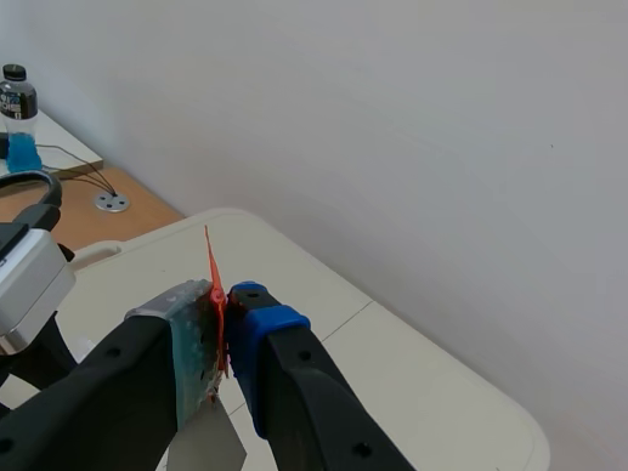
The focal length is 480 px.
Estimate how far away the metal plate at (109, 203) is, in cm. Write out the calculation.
Real size ≈ 7.4 cm
Edge pixels: (94, 200), (129, 204)
Size in the image = sqrt((129 - 94)^2 + (204 - 200)^2) = 35 px
Distance from the camera = focal length * real size / size in the image = 480 * 7.4 / 35 = 101.5 cm
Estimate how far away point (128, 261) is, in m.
0.590
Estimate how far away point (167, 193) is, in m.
1.063
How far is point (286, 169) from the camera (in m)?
0.819
